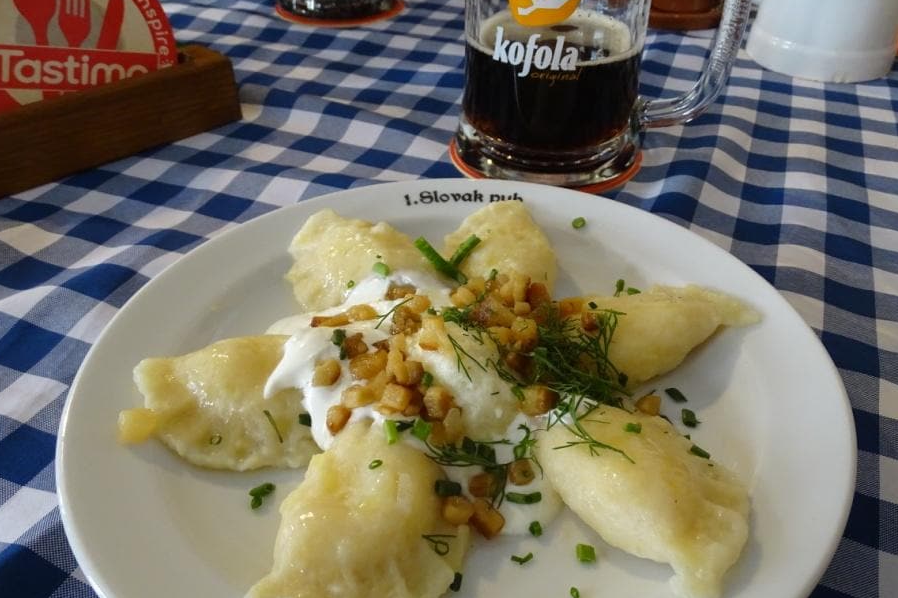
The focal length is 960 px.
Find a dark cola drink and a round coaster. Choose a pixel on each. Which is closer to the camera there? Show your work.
Dark cola drink: at (551, 82), depth: about 42.2 cm
Round coaster: at (581, 188), depth: about 47.1 cm
Comparison: 42.2 < 47.1
Closer: dark cola drink
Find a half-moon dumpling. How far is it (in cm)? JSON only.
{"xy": [362, 538], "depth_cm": 29.8}
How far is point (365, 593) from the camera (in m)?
0.287
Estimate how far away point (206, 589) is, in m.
0.282
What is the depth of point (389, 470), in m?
0.308
